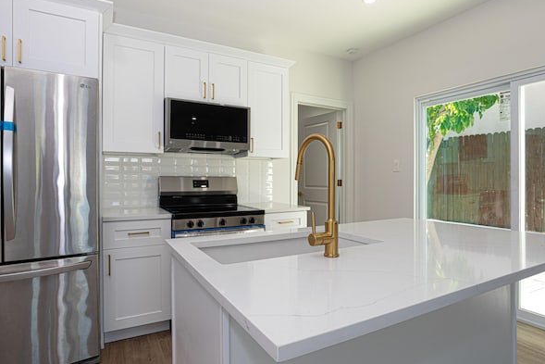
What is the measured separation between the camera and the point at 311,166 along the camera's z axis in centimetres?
467

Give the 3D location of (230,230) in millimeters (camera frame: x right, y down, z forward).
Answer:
(-336, 386, 2634)

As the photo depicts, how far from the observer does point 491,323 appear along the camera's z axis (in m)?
1.36

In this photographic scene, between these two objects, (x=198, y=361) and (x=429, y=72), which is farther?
(x=429, y=72)

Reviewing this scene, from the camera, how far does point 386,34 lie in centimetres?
342

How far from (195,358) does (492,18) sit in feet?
10.9

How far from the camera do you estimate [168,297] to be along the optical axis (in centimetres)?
247

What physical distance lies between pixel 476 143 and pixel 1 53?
3654 mm

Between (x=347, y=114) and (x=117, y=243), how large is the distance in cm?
307

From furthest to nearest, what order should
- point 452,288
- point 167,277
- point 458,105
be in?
point 458,105
point 167,277
point 452,288

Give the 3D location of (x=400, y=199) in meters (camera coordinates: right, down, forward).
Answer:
(1.40, 0.19, 3.64)

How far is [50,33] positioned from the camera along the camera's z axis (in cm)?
198

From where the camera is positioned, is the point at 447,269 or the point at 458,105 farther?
the point at 458,105

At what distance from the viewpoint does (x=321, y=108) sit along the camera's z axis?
4365 millimetres

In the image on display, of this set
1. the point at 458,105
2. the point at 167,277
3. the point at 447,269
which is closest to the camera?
the point at 447,269

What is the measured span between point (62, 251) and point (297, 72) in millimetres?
2921

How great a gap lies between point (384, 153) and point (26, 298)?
11.4 feet

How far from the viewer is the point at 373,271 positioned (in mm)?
924

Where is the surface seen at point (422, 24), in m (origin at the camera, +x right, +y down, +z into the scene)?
(1.45, -1.53, 3.19)

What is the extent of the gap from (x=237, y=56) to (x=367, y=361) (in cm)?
267

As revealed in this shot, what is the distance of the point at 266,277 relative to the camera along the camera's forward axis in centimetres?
85

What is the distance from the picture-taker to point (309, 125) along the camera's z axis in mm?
4681

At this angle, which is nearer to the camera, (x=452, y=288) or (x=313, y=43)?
(x=452, y=288)
